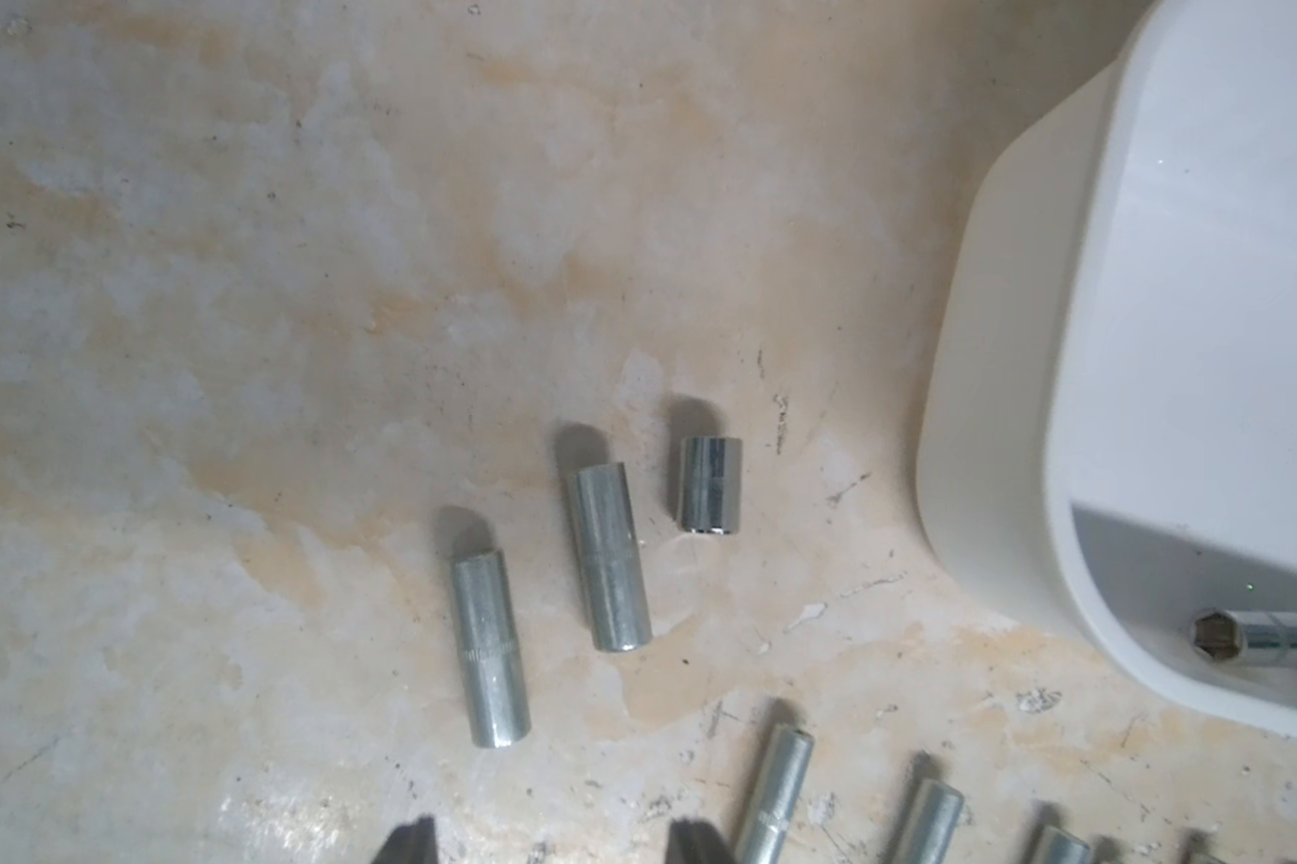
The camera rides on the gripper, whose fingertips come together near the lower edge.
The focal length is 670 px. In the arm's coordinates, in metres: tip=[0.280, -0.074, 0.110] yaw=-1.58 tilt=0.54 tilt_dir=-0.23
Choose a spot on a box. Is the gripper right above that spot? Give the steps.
Box: pixel (1194, 288)
Spot straight below the gripper: (529, 695)
Gap right in the image ≈ 0.214 m
Gap up in the image ≈ 0.113 m
Image right, in the arm's axes = (cos(yaw), sin(yaw)) = (cos(-1.58), sin(-1.58)) = (-0.009, -1.000)
Image up, in the arm's axes = (-sin(yaw), cos(yaw)) = (1.000, -0.009)
Move = gap right × image right + gap up × image up = 0.214 × (-0.009, -1.000) + 0.113 × (1.000, -0.009) = (0.111, -0.215) m
New position = tip + move = (0.280, -0.074) + (0.111, -0.215) = (0.391, -0.289) m
Length of the move = √(0.111² + (-0.215)²) = 0.242 m
Lined up (within 0.02 m)? 0.242 ≥ 0.02, so no
